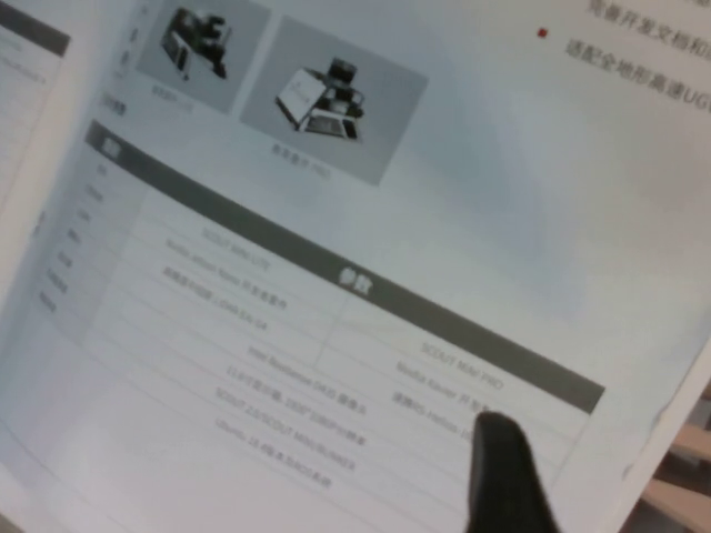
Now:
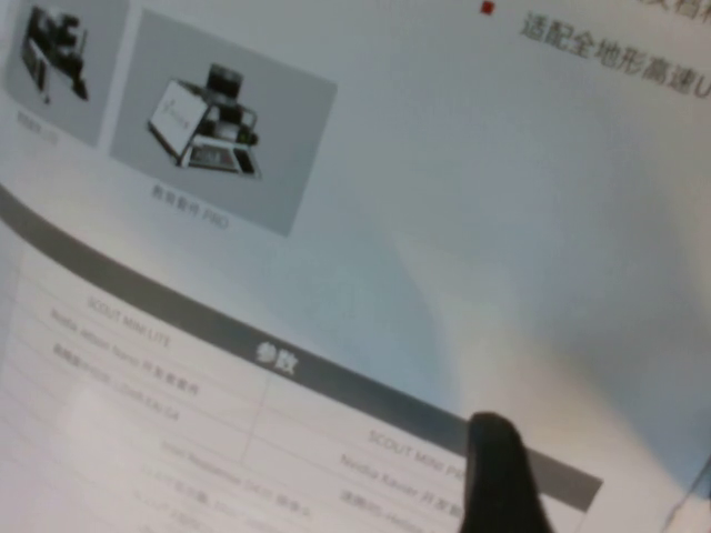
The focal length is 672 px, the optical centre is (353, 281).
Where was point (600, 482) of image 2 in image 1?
[602, 389]
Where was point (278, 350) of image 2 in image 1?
[357, 274]
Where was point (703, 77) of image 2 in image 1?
[689, 88]
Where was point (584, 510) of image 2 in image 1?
[589, 412]
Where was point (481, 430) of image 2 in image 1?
on the gripper
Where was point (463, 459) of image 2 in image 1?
[499, 367]
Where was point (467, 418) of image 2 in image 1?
[504, 334]
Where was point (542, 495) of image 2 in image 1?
[558, 399]
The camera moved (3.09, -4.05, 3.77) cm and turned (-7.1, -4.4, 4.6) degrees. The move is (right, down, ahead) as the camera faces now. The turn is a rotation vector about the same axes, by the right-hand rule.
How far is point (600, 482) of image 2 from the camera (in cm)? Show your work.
Same point in image 1: (602, 389)
Lens distortion: small
With the camera's turn undone = (602, 389) rotated by (7.1, 4.4, -4.6) degrees = (664, 284)
Parallax in y = 284 - 482 = -198 px
Pixels from centre = 284 - 281 = 3 px
Depth = (focal length * move down - pixels from centre * move ahead) / parallax = (672 * (-4.05) - 3 * 3.77) / (-198) = (-2721.6 - 11.31) / (-198) = -2732.91 / (-198) = 13.8 cm
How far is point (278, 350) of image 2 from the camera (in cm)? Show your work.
Same point in image 1: (357, 274)
Lens distortion: small
With the camera's turn undone = (357, 274) rotated by (7.1, 4.4, -4.6) degrees = (405, 188)
Parallax in y = 188 - 350 = -162 px
Pixels from centre = 188 - 281 = -93 px
Depth = (focal length * move down - pixels from centre * move ahead) / parallax = (672 * (-4.05) - (-93) * 3.77) / (-162) = (-2721.6 - (-350.61)) / (-162) = -2370.99 / (-162) = 14.6 cm
